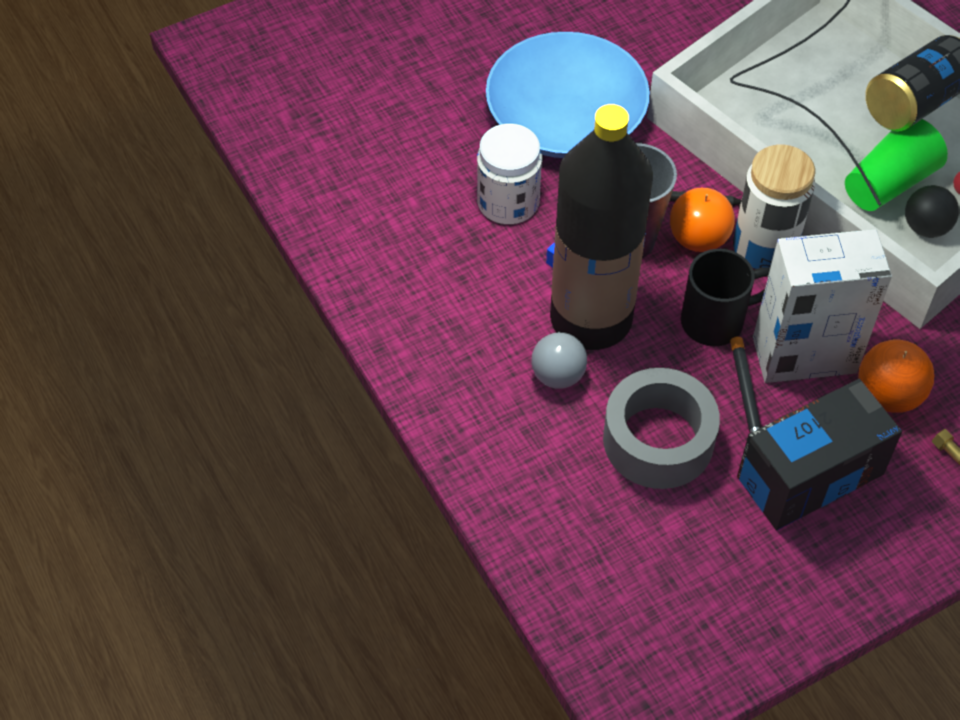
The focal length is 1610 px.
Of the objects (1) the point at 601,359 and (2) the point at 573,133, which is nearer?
(1) the point at 601,359

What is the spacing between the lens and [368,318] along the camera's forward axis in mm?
1700

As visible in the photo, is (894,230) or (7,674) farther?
(7,674)

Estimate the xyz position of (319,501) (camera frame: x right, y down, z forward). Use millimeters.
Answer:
(-258, 227, 2584)

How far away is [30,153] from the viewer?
2985 mm

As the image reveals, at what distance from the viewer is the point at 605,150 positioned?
1457mm

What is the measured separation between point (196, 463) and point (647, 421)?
1181 millimetres

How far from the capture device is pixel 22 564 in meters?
2.52

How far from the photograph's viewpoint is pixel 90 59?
10.223ft

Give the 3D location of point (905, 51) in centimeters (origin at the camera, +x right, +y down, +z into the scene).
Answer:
(50.0, -36.2, 189.1)

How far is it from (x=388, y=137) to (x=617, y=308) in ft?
1.25

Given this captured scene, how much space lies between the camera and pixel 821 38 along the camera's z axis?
1921 mm

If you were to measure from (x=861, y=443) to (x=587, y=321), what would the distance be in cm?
30.1

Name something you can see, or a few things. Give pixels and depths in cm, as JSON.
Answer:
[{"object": "cup", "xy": [897, 164], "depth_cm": 173.5}, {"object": "jar", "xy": [509, 174], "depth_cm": 169.6}]

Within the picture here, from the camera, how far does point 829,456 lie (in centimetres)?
151.1

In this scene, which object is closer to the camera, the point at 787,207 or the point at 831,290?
the point at 831,290

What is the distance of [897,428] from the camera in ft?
5.01

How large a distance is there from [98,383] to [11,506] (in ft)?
0.85
